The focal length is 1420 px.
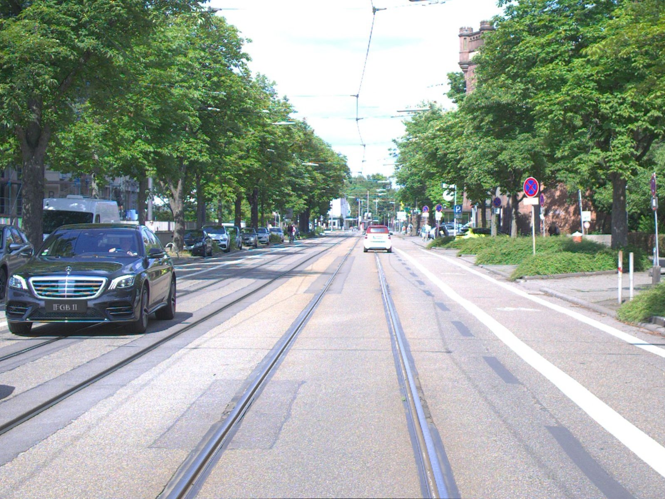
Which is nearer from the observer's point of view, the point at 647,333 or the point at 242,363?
the point at 242,363

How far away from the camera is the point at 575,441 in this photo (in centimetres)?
1015

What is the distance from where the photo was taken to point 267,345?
1779 cm

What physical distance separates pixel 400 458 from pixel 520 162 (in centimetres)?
7106

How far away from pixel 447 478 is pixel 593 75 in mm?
33682

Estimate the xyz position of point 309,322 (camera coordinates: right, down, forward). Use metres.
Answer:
(-0.37, 1.13, 22.26)

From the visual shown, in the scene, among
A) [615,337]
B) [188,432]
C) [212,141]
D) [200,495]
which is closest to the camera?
[200,495]

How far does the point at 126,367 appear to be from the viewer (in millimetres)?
15329

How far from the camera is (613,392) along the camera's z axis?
43.6 feet

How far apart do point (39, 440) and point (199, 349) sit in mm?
7302

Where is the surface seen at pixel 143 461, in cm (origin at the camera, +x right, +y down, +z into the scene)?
(-122, 136, 924)

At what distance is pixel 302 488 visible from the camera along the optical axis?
8.14m

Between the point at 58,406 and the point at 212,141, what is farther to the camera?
the point at 212,141

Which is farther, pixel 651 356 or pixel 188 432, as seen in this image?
pixel 651 356

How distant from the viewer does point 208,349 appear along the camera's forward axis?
17.3 metres

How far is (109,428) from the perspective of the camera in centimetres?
1047

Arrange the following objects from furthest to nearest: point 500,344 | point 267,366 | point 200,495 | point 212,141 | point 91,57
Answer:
point 212,141 > point 91,57 > point 500,344 > point 267,366 > point 200,495

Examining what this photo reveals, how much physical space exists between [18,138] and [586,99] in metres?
19.2

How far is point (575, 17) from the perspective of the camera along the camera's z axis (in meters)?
43.1

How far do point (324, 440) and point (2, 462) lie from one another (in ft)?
7.50

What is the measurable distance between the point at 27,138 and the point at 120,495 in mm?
31308

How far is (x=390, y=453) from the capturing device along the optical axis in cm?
937

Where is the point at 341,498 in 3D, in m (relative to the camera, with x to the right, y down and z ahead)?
(0.05, 1.38, 7.94)
